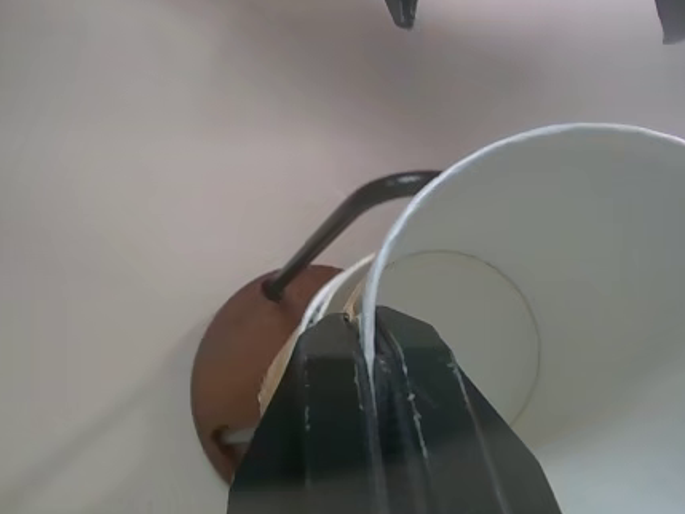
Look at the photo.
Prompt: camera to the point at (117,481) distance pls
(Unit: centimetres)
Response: 23.2 centimetres

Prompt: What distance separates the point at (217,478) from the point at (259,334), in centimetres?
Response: 5.9 centimetres

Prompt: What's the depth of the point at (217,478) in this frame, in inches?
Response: 9.6 inches

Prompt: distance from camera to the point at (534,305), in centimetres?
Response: 15.2 centimetres

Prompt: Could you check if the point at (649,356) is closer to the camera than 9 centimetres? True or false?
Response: False

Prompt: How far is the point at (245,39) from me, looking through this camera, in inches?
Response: 12.0 inches

